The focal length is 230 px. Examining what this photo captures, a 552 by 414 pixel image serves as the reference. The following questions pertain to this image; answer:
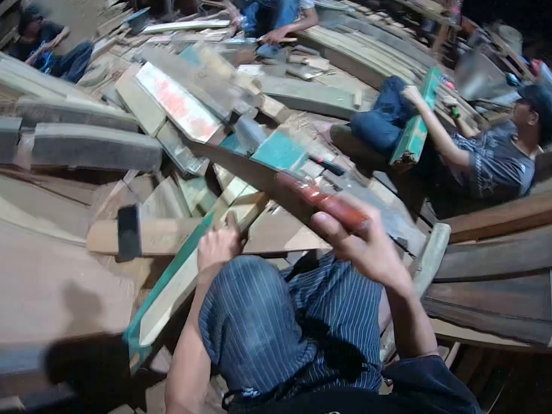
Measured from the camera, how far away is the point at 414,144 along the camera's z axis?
2.136ft

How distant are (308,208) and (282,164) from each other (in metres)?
0.256

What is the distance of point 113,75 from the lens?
1023mm

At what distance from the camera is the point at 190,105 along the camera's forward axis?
26.30 inches

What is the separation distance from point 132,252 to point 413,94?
1.187 metres

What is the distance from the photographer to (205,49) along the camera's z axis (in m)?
0.963

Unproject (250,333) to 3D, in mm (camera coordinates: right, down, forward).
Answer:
(-33, 173, 281)

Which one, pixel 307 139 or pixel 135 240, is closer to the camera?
pixel 135 240

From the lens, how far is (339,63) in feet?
3.854

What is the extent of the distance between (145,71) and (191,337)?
1.144 meters

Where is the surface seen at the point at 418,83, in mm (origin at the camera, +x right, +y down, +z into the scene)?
(856, -734, 1040)

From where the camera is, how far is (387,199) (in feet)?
2.756

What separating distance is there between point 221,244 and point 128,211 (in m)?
0.449

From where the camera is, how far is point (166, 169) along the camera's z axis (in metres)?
0.803

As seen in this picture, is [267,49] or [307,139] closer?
[307,139]

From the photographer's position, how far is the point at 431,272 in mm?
570

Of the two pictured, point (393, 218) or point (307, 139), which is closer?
point (393, 218)

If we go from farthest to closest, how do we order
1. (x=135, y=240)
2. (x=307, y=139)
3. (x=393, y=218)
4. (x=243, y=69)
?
(x=243, y=69)
(x=307, y=139)
(x=393, y=218)
(x=135, y=240)

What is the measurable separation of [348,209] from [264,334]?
0.203 meters

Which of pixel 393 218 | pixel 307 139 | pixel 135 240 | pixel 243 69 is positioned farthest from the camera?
pixel 243 69

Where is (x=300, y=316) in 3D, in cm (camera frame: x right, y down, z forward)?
(6.5, 28.7, 56.0)

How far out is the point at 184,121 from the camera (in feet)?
2.176

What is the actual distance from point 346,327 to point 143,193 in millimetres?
803
